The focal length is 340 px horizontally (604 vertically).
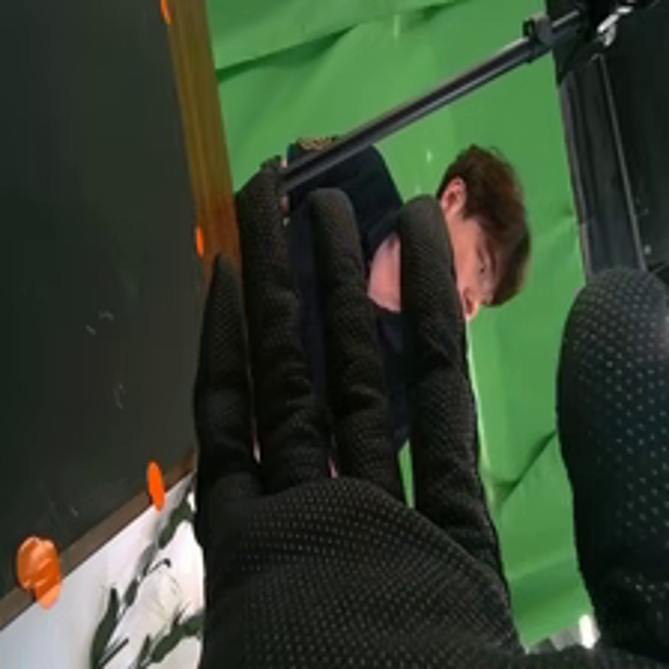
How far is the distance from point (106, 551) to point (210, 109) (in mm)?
358

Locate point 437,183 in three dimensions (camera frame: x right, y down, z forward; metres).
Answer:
(0.415, -0.348, 1.403)

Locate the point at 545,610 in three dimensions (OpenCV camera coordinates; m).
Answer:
(0.818, 0.619, 1.319)

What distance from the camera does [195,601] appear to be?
26.1 cm

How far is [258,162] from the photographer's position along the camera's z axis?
1.381 m

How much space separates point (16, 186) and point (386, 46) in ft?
4.494

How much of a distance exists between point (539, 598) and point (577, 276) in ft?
2.460

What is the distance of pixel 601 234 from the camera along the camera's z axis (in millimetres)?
2575

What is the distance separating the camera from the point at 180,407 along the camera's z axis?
279 mm

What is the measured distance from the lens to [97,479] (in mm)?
190

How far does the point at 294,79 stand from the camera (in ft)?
4.473

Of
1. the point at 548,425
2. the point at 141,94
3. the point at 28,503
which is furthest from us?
the point at 548,425

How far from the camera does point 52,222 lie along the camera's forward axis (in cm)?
18.6

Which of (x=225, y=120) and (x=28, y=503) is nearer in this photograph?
(x=28, y=503)

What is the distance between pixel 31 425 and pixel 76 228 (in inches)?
2.94

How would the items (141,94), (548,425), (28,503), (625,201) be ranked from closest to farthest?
(28,503) < (141,94) < (548,425) < (625,201)

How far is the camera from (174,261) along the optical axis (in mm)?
305

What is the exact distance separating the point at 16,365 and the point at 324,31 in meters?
1.370

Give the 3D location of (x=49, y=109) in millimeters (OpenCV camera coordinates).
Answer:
(-169, -74, 196)

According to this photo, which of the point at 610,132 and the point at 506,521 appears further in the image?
the point at 610,132

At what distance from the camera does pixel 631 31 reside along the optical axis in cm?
233.8

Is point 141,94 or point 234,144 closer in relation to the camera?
point 141,94

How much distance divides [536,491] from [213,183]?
1335mm
